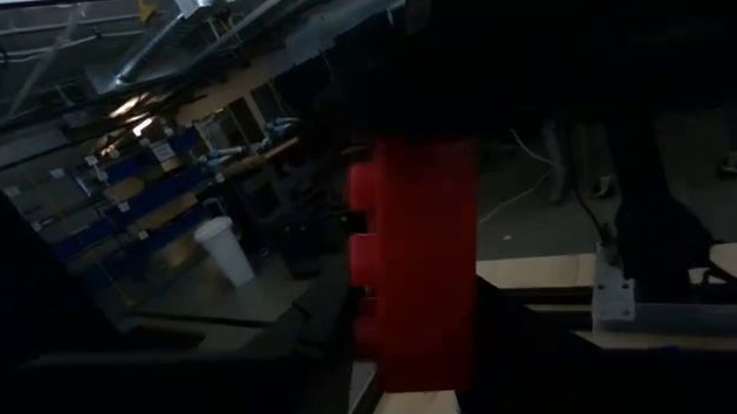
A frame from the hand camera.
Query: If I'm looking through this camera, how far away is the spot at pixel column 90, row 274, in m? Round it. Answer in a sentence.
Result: Seen from the camera, the spot at pixel column 90, row 274 lies at a depth of 4.14 m.
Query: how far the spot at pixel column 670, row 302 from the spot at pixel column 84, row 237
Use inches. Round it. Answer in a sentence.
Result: The segment joining the spot at pixel column 670, row 302 and the spot at pixel column 84, row 237 has a length of 202 in.
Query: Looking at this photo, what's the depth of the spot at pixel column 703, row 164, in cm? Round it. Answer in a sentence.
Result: The spot at pixel column 703, row 164 appears at a camera distance of 222 cm.
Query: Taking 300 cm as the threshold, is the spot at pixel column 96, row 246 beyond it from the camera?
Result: yep
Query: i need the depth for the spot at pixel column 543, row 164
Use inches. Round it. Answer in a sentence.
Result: The distance between the lens and the spot at pixel column 543, row 164 is 123 in.
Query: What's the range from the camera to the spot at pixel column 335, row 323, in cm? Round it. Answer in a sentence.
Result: Seen from the camera, the spot at pixel column 335, row 323 lies at a depth of 7 cm.
